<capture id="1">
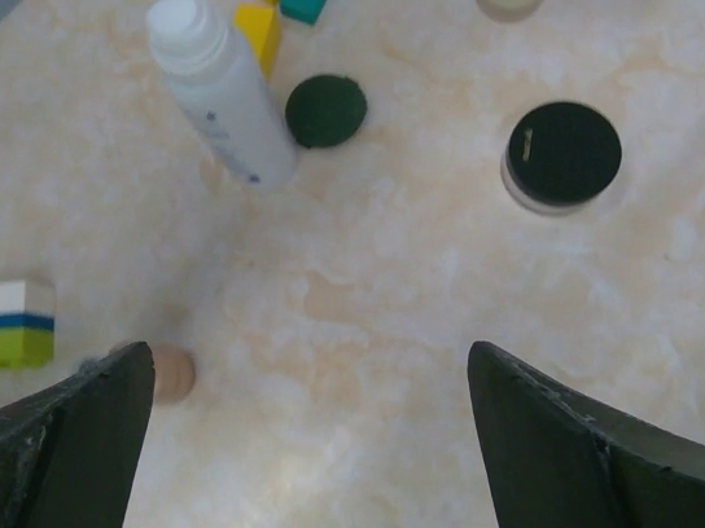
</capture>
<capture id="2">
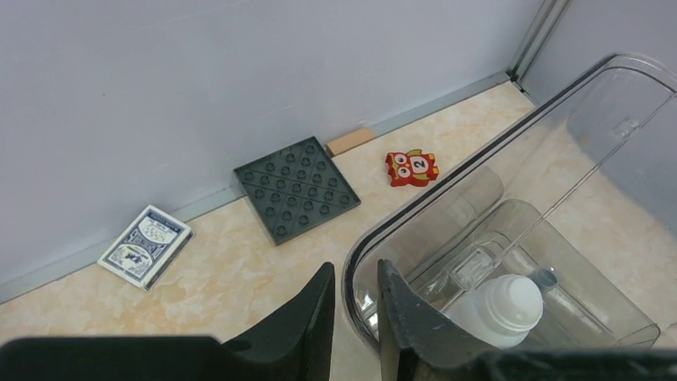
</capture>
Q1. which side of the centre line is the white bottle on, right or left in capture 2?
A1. right

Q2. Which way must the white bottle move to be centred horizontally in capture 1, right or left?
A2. right

